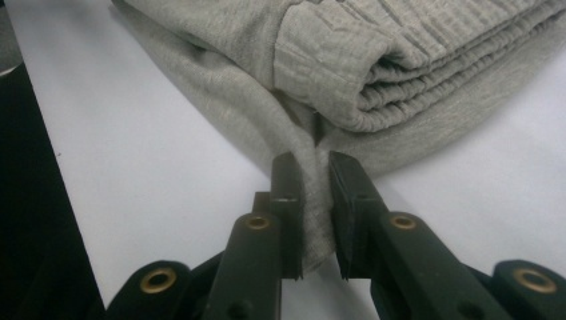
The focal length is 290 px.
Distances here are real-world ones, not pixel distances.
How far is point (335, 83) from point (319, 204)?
4.0cm

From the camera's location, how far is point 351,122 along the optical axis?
0.095 meters

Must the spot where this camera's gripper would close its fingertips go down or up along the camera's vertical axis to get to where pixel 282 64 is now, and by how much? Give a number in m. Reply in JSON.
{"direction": "up", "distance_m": 0.046}

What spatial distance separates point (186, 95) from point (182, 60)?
0.025 metres

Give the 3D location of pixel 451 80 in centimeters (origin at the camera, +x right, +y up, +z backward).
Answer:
(7.2, 3.4, -12.2)

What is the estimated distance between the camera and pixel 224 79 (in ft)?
0.442

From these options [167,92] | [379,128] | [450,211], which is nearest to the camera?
[379,128]

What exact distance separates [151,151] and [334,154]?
0.115m

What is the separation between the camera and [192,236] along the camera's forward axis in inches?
5.54

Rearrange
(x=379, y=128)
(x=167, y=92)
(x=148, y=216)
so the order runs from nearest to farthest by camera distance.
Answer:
(x=379, y=128), (x=148, y=216), (x=167, y=92)

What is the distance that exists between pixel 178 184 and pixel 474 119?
0.461 feet

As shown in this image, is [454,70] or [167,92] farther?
[167,92]

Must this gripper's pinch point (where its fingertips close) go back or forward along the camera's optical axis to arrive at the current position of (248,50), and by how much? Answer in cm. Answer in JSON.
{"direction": "forward", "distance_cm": 2.2}

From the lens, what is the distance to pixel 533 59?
13.1cm

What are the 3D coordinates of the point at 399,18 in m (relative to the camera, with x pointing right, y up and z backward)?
(0.041, 0.050, -0.102)

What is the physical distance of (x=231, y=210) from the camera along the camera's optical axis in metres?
0.146

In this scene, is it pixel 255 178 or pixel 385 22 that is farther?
pixel 255 178

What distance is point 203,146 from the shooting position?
6.49 inches

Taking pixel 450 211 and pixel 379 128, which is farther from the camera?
pixel 450 211

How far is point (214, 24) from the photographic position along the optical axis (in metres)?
0.147

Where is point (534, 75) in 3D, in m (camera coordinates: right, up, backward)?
(0.115, 0.038, -0.131)

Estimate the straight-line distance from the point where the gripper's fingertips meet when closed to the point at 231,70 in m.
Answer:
0.064

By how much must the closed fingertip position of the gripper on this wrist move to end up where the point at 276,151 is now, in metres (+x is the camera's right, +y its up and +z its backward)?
(-0.011, 0.010, -0.005)

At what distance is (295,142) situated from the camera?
4.17 inches

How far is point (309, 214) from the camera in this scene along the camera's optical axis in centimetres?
9.0

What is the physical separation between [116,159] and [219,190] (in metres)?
0.066

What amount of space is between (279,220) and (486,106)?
102 mm
